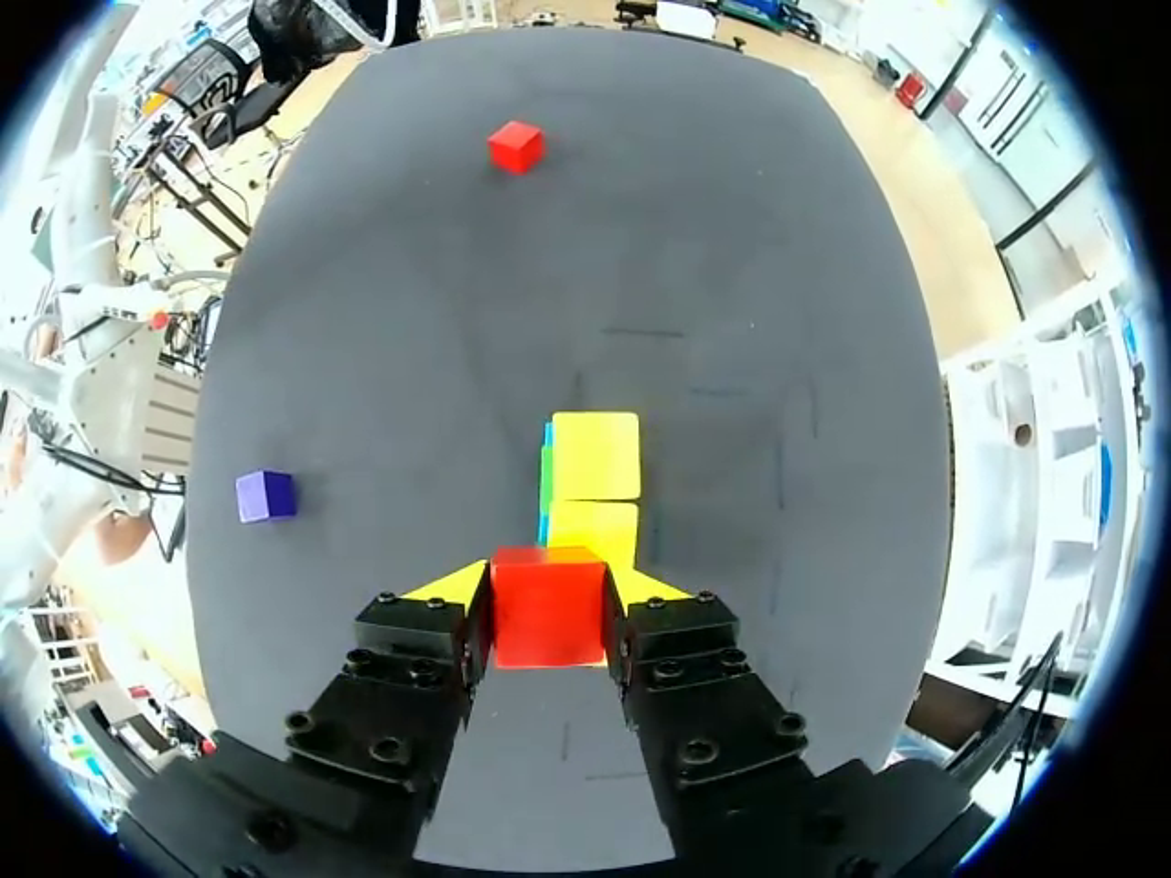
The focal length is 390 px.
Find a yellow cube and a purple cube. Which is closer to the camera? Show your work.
Yellow cube: pixel (595, 443), depth ≈ 13.2 cm
Purple cube: pixel (266, 494), depth ≈ 18.6 cm
Comparison: 13.2 < 18.6
Closer: yellow cube
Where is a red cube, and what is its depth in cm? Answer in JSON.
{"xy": [518, 145], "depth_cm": 23.0}
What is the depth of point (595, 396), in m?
0.225
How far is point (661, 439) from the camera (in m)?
0.220
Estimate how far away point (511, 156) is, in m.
0.241
